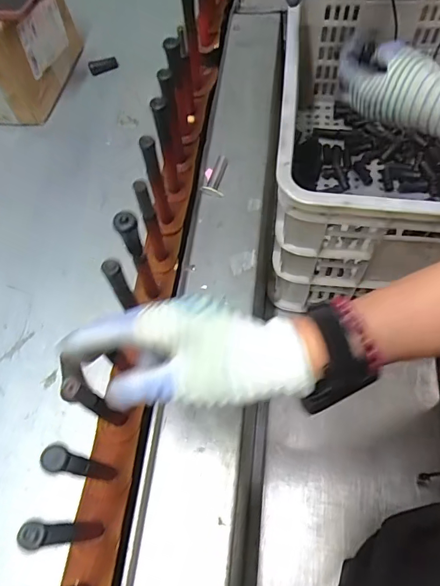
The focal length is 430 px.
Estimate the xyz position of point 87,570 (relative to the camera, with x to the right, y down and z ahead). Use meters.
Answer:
(-0.119, 0.250, 0.386)

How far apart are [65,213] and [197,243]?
21.0 cm

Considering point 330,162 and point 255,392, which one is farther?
point 330,162

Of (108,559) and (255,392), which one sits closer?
(255,392)

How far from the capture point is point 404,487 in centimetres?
59.7

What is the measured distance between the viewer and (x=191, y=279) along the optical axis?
552 millimetres

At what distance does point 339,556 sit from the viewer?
0.553 m

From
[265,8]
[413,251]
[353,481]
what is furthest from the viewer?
[265,8]

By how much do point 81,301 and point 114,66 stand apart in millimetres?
460

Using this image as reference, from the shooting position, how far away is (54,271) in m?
0.572

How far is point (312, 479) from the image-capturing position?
602mm

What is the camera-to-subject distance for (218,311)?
31.3 centimetres

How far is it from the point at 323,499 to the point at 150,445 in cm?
28.2

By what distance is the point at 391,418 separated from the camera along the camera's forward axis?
2.172 feet

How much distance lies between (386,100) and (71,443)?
0.501 metres

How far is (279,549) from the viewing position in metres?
0.561

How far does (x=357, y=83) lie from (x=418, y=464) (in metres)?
0.518

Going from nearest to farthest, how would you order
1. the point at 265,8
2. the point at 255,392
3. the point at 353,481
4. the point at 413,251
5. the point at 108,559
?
the point at 255,392, the point at 108,559, the point at 413,251, the point at 353,481, the point at 265,8

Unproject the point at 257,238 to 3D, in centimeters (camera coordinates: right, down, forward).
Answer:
(5.0, -7.3, 57.4)

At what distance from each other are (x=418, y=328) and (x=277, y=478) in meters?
0.379

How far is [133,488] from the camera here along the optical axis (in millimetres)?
432

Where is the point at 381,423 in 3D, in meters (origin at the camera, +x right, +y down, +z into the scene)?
(0.248, 0.201, 0.659)

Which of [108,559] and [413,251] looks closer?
[108,559]
